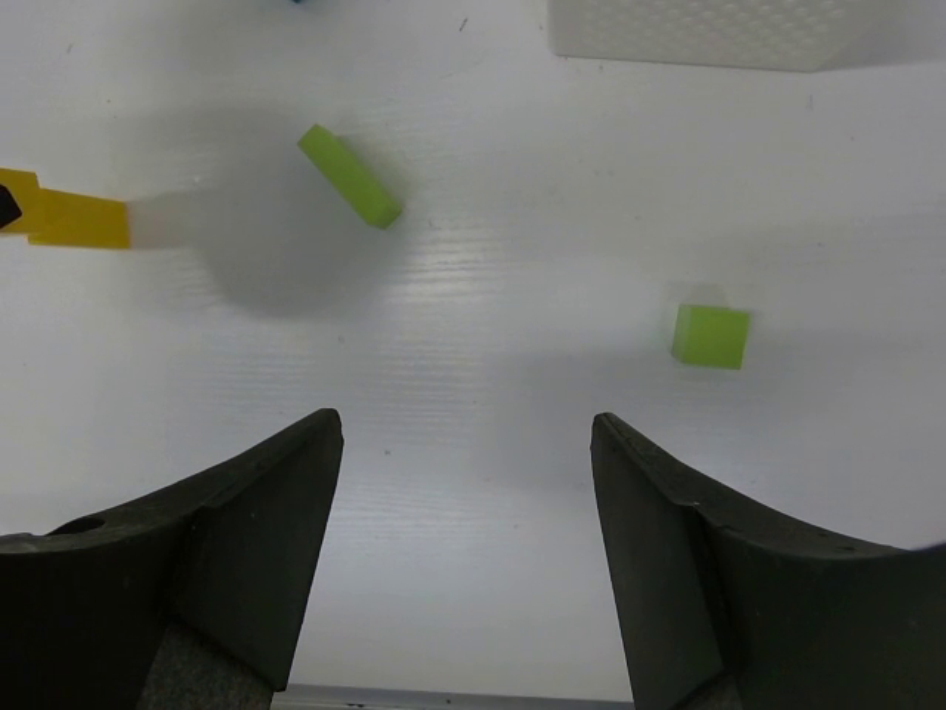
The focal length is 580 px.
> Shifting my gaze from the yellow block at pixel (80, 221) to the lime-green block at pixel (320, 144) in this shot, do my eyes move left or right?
Right.
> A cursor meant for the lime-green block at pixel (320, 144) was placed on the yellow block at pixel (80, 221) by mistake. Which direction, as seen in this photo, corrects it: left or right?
Right.
